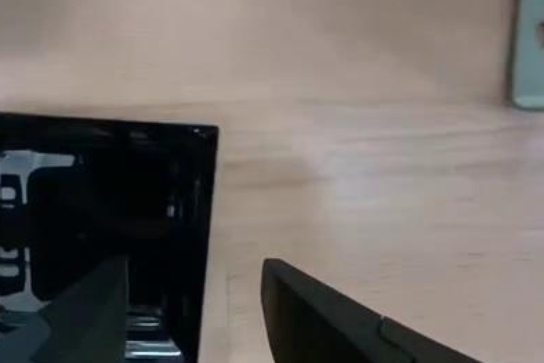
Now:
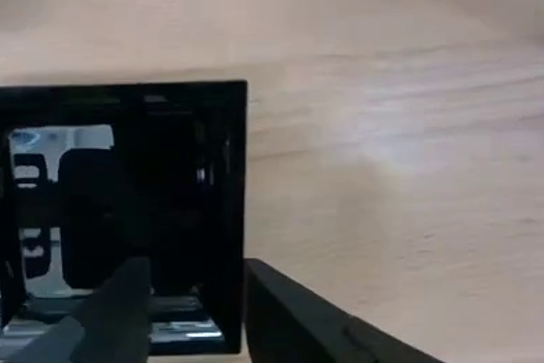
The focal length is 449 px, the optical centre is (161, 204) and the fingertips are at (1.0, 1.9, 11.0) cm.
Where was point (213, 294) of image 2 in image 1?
[175, 316]
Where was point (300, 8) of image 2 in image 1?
[272, 57]
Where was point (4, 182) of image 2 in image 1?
out of view
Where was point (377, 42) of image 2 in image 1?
[337, 91]
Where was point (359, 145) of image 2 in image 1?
[317, 180]
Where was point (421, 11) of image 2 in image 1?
[378, 68]
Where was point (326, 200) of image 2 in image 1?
[285, 230]
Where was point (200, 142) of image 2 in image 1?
[174, 176]
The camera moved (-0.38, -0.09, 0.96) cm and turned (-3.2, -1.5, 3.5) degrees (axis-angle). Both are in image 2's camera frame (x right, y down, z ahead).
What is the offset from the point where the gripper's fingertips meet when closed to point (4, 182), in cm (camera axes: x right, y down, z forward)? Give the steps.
In image 1: out of view, so can't triangulate
Depth by eye ~ 11.0 cm
Right of the camera = (x - centre x) * depth / focal length = (4 - 161) * 11.0 / 449 = -3.8 cm
Down from the camera = (y - centre y) * depth / focal length = (182 - 204) * 11.0 / 449 = -0.5 cm
From the fingertips = (right, down, depth) - fingertips = (-3.8, -0.5, 11.0) - (1.0, 1.9, 11.0) = (-4.8, -2.4, 0.0) cm
Is that point where the fingertips would close? no
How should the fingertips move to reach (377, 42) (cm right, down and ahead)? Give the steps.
In image 1: (337, 91)
Lens distortion: small
Corrected for the turn = (337, 91) rotated by (3.2, 1.5, -3.5) degrees = (346, 51)
Disparity in x = 346 - 377 = -31 px
Pixels from centre = 346 - 161 = 185 px
Depth = (focal length * move right - pixels from centre * move ahead) / disparity = (449 * (-0.38) - 185 * 0.96) / (-31) = (-170.62 - 177.6) / (-31) = -348.22 / (-31) = 11.2 cm
Right of the camera = (x - centre x) * depth / focal length = (377 - 161) * 11.2 / 449 = 5.4 cm
Down from the camera = (y - centre y) * depth / focal length = (42 - 204) * 11.2 / 449 = -4.0 cm
From the fingertips = (right, down, depth) - fingertips = (5.4, -4.0, 11.2) - (1.0, 1.9, 11.0) = (4.4, -5.9, 0.2) cm
Is that point where the fingertips would close? no
